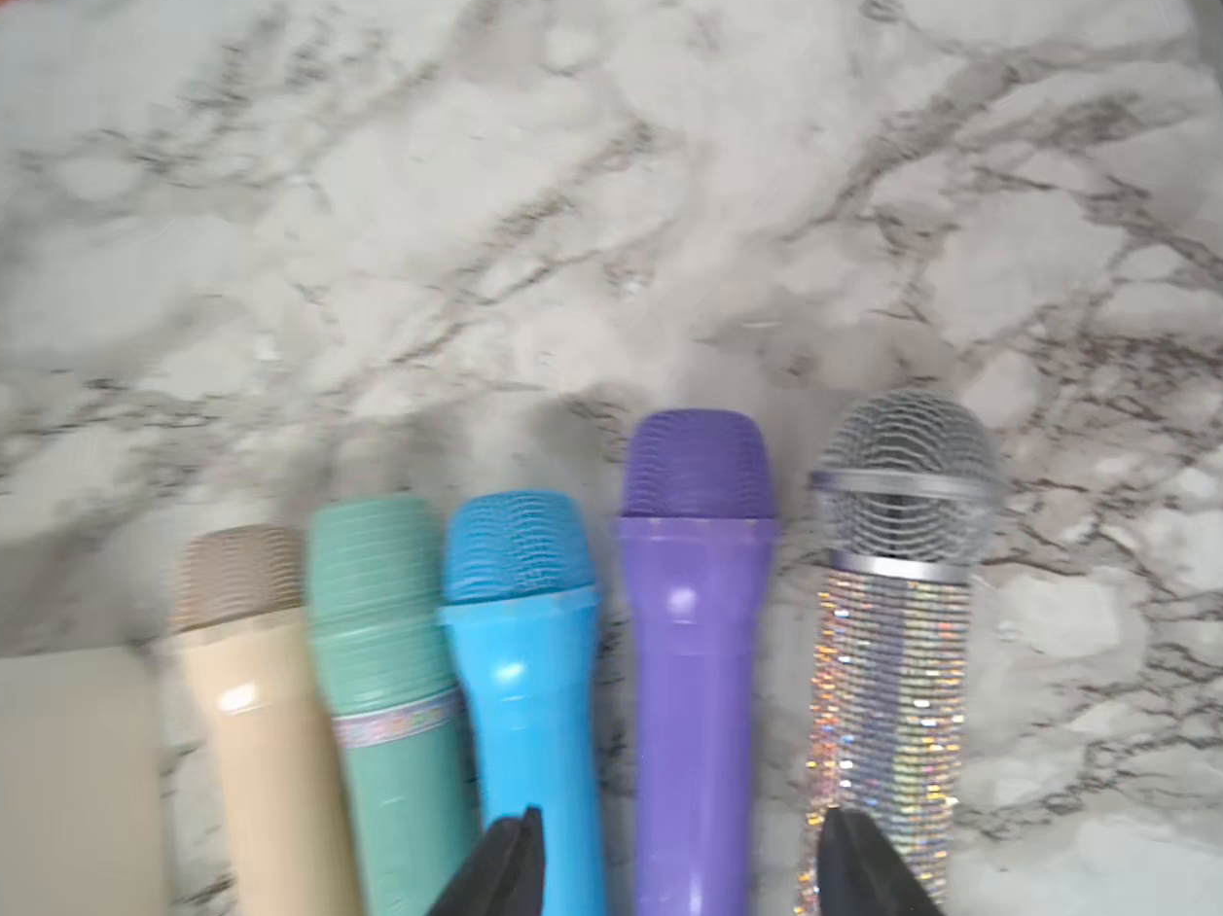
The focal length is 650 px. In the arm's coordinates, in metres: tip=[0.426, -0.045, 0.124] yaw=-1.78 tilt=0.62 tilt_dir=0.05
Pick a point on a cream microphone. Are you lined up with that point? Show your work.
Cream microphone: at (239, 622)
Where the gripper would land, going straight down: (724, 729)
Gap right in the picture ≈ -0.150 m
Gap up in the picture ≈ 0.024 m
Picture right, in the arm's axes = (cos(yaw), sin(yaw)) = (cos(-1.78), sin(-1.78)) = (-0.208, -0.978)
Picture up, in the arm's axes = (-sin(yaw), cos(yaw)) = (0.978, -0.208)
Move = gap right × picture right + gap up × picture up = -0.150 × (-0.208, -0.978) + 0.024 × (0.978, -0.208) = (0.055, 0.142) m
Target = tip + move = (0.426, -0.045) + (0.055, 0.142) = (0.481, 0.097) m
Length of the move = √(0.055² + 0.142²) = 0.152 m
Lined up (within 0.02 m)? 0.152 ≥ 0.02, so no
